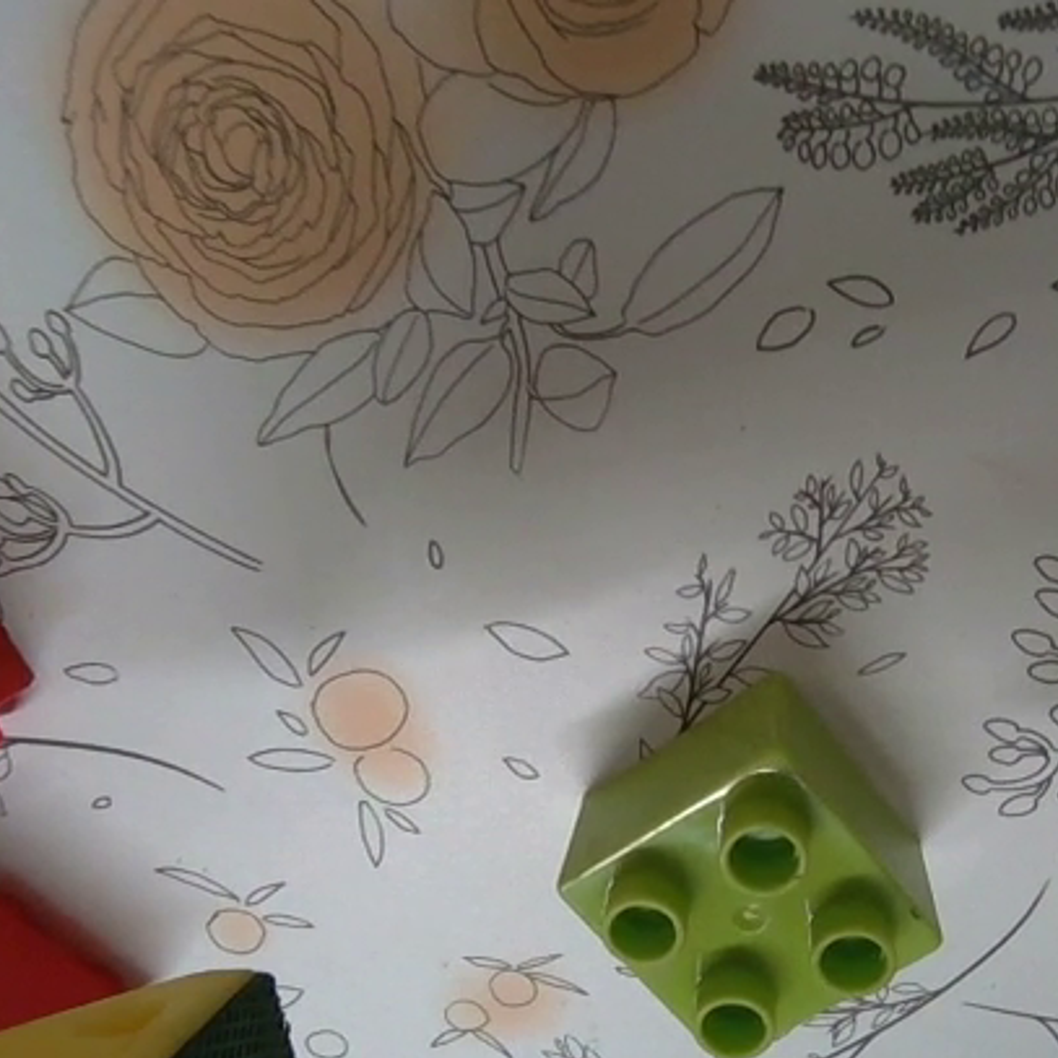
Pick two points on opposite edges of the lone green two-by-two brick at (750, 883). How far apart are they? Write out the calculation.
Actual size ≈ 3.5 cm
Endpoints: (659, 752), (834, 1004)
Size in pixels = sqrt((834 - 659)^2 + (1004 - 752)^2) = 307 px
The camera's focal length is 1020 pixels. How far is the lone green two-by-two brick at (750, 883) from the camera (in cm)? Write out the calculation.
Distance from the camera = focal length * actual size / size in pixels = 1020 * 3.5 / 307 = 11.6 cm
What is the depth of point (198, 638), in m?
0.13
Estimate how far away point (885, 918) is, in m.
0.11
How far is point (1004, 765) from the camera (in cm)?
12.4
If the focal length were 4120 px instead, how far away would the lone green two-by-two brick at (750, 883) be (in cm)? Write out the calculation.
Distance from the camera = focal length * actual size / size in pixels = 4120 * 3.5 / 307 = 47.0 cm
